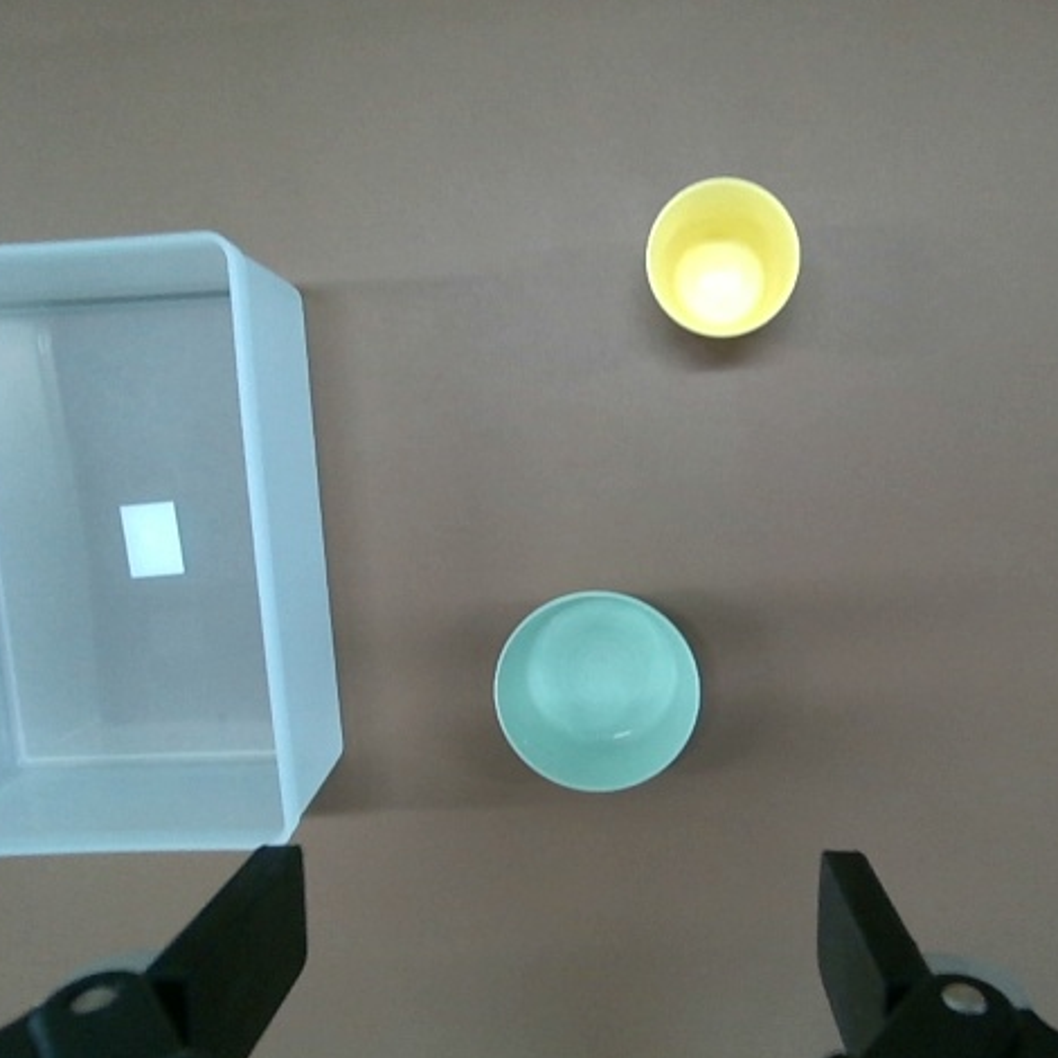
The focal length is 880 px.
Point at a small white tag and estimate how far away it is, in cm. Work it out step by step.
Location: (151, 525)
Endpoints: (147, 504), (158, 575)
Size in pixels = √((158 - 147)² + (575 - 504)²) = 72 px
Real size ≈ 4.6 cm
Depth = focal length × real size / size in pixels = 880 × 4.6 / 72 = 56.2 cm
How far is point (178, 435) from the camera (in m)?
0.542
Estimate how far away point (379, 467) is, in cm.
53.9
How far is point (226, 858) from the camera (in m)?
0.580
